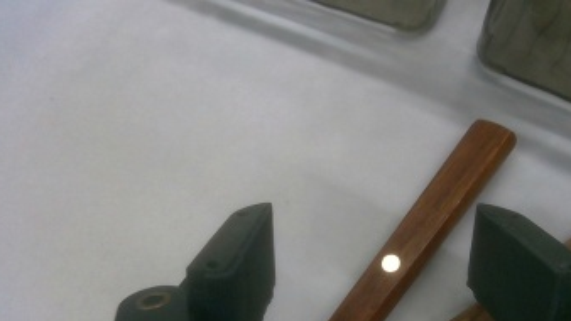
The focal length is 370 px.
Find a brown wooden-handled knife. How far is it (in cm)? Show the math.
Position in the image: (485, 147)
Endpoints: (375, 256), (410, 283)
Span in the image = √((410 - 375)² + (283 - 256)²) = 44 px
Actual span ≈ 1.4 cm
Depth = focal length × actual span / span in the image = 370 × 1.4 / 44 = 11.8 cm
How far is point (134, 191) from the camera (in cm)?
15.4
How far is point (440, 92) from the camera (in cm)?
14.5
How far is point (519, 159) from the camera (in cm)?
13.3
